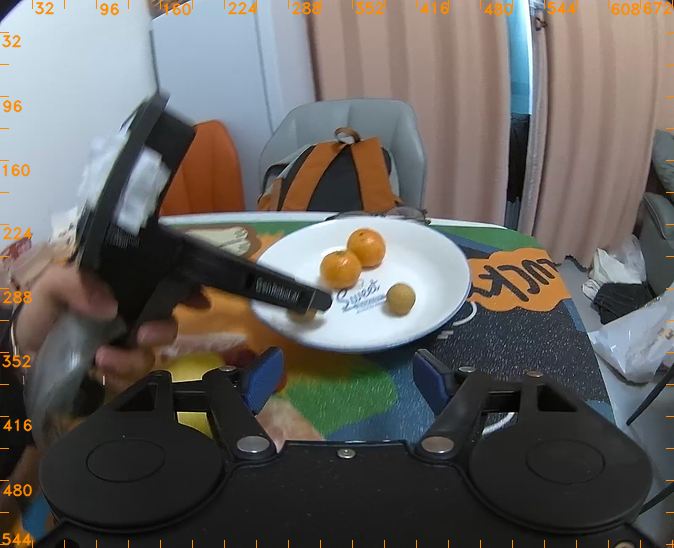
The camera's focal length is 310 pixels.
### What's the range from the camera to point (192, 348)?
Maybe 23.9 centimeters.

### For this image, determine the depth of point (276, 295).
Estimated at 17.2 centimeters.

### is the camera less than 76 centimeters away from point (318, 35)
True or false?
false

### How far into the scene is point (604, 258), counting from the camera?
It's about 130.8 centimeters away.

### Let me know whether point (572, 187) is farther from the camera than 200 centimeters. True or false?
false

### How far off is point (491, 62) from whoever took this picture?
I'd estimate 103.3 centimeters.

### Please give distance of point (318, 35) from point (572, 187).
143.3 centimeters or so.

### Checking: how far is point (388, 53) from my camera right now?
114.0 centimeters from the camera.

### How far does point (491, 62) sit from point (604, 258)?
About 119.0 centimeters, straight-line.

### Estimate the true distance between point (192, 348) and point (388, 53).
My estimate is 142.8 centimeters.

